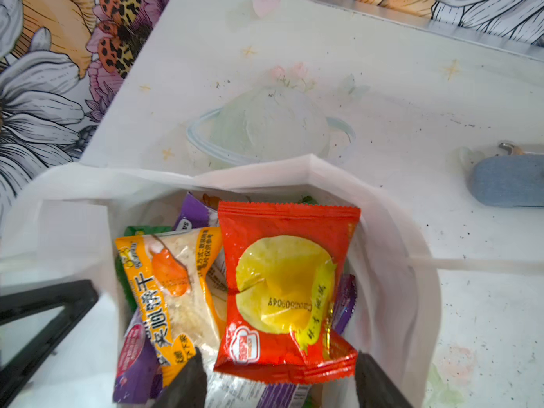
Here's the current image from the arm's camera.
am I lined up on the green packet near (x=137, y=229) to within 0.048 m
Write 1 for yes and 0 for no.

0

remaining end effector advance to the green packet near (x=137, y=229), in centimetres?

10.5 cm

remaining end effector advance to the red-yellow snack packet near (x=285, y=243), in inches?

2.5 in

